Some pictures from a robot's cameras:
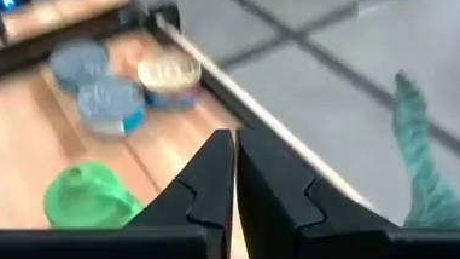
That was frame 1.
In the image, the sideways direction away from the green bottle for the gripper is right.
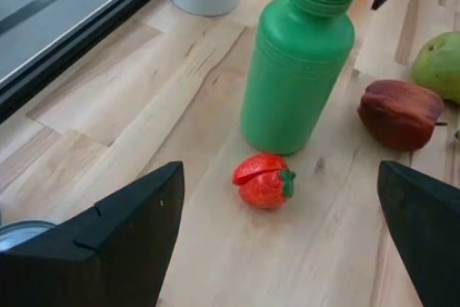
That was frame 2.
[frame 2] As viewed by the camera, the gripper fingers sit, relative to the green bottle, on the left.
